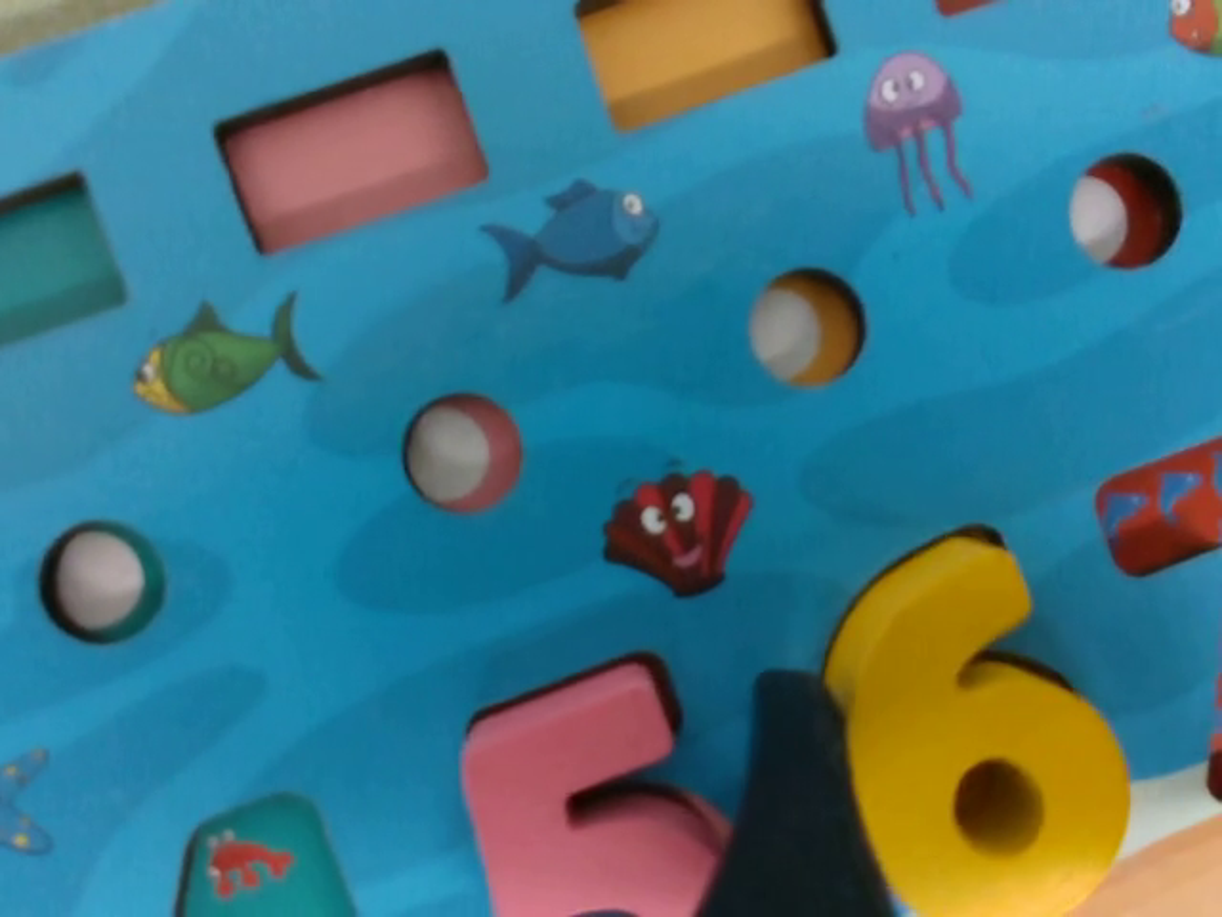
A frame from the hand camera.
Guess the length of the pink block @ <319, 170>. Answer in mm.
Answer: 24 millimeters
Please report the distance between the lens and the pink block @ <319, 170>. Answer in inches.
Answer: 4.5 inches
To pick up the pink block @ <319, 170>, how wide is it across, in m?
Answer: 0.012 meters
